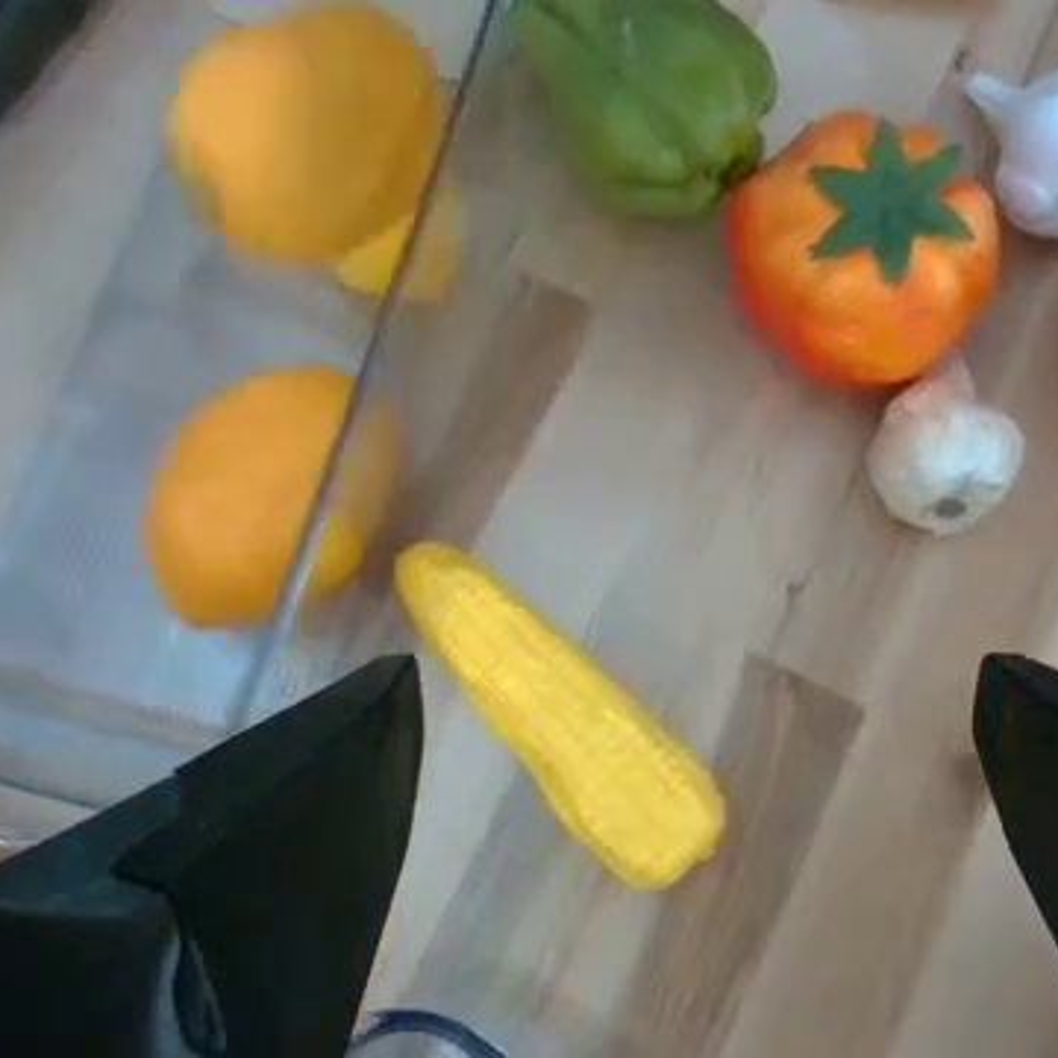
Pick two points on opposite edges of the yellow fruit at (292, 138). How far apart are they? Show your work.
Real span ≈ 7.1 cm
Edges: (197, 201), (425, 50)
Span in pixels = √((425 - 197)² + (201 - 50)²) = 273 px
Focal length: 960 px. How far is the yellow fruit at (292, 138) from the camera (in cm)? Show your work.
Distance = focal length × real span / span in pixels = 960 × 7.1 / 273 = 25.0 cm
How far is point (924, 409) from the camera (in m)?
0.283
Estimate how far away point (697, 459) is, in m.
0.312
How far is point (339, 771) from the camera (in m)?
0.082
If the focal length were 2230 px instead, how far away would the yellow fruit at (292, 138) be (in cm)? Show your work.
Distance = focal length × real span / span in pixels = 2230 × 7.1 / 273 = 58.0 cm
